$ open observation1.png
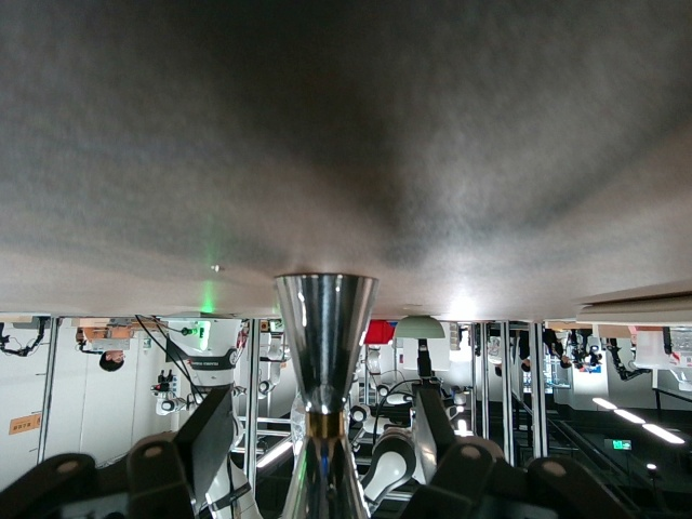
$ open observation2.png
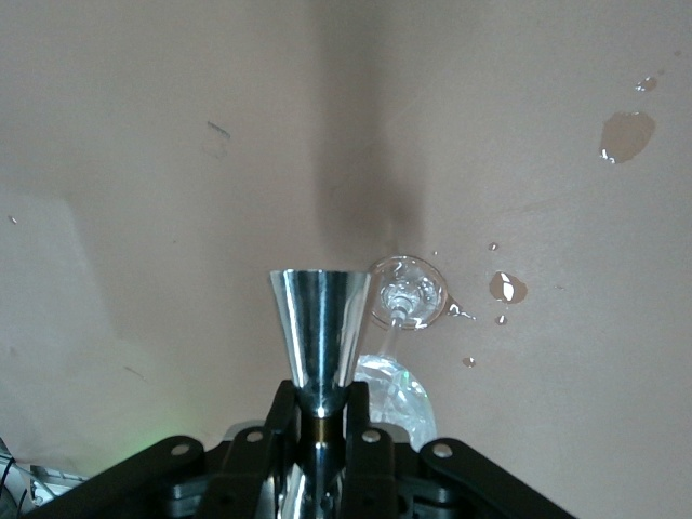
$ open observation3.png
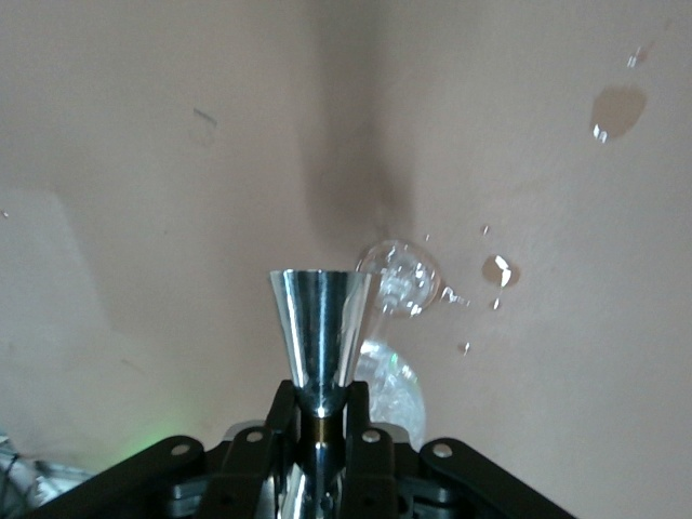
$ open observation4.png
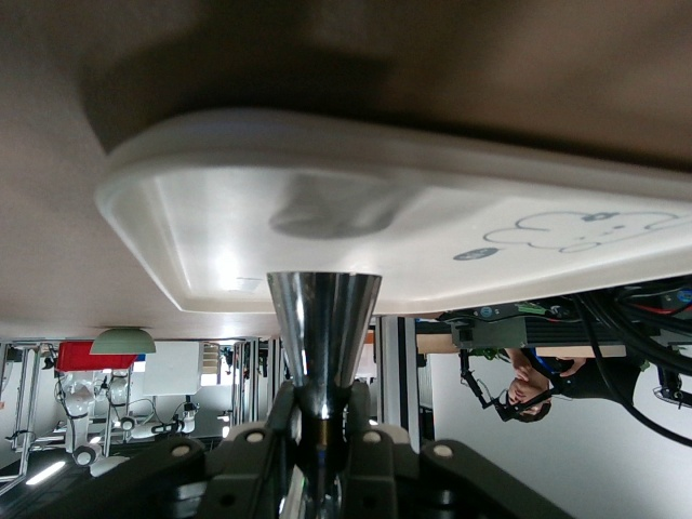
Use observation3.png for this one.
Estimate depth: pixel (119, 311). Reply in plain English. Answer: Looking through the camera, pixel (119, 311) is about 0.450 meters away.
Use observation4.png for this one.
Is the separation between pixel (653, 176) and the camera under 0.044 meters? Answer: No
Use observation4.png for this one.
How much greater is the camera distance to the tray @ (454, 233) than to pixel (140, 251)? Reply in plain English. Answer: Taking pixel (140, 251) as the reference, the tray @ (454, 233) is farther away by 0.033 meters.
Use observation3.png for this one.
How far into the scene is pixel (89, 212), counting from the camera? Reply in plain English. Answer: The estimated depth of pixel (89, 212) from the camera is 0.388 meters.
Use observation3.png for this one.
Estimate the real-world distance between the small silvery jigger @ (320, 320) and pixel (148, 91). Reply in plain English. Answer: The vector from the small silvery jigger @ (320, 320) to pixel (148, 91) has a length of 0.272 meters.
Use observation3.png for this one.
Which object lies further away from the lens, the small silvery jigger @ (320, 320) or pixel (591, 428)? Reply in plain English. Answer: Between pixel (591, 428) and the small silvery jigger @ (320, 320), the one that lies farther from the camera is pixel (591, 428).
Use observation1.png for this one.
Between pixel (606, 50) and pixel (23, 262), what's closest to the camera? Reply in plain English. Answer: Between pixel (23, 262) and pixel (606, 50), the nearer to the camera turns out to be pixel (606, 50).
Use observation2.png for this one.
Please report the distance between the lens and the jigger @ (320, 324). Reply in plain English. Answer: The jigger @ (320, 324) sits 0.135 meters from the camera.
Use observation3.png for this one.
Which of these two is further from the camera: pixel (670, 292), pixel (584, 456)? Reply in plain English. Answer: Out of pixel (670, 292) and pixel (584, 456), the one further from the camera is pixel (584, 456).
